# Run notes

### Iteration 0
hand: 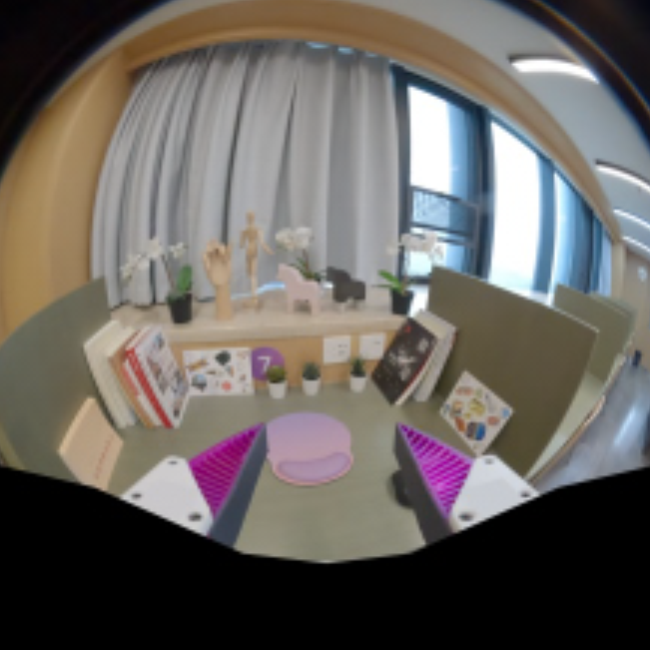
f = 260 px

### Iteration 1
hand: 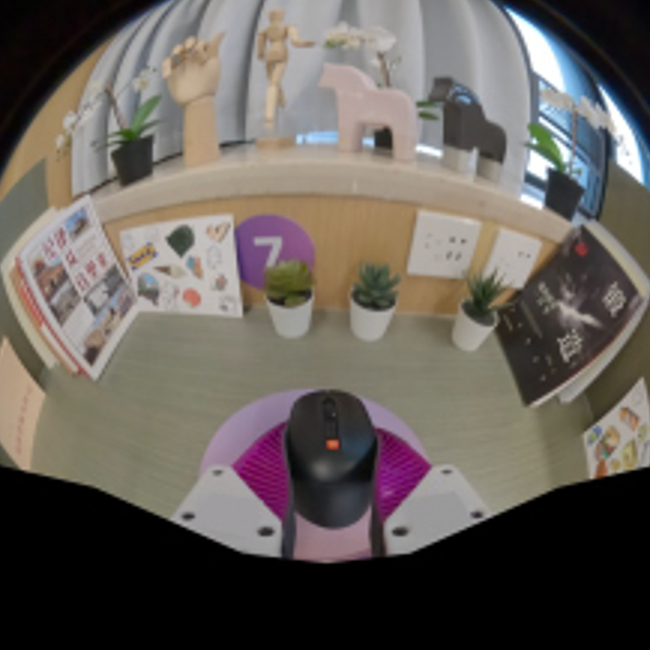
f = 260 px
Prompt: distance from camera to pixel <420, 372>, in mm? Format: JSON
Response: {"estimate_mm": 312}

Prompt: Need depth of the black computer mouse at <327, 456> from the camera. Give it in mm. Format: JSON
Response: {"estimate_mm": 105}

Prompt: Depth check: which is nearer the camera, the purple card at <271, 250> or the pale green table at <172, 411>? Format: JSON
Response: {"estimate": "pale green table"}

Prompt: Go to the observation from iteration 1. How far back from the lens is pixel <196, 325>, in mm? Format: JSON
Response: {"estimate_mm": 365}

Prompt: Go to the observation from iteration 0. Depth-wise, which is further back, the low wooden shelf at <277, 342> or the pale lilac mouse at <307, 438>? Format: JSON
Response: {"estimate": "low wooden shelf"}

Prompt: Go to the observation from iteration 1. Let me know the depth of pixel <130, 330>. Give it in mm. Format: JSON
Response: {"estimate_mm": 352}

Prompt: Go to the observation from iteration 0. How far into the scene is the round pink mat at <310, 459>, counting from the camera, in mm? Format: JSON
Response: {"estimate_mm": 530}

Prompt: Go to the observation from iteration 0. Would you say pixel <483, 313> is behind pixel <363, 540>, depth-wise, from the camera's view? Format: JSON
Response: {"estimate": true}

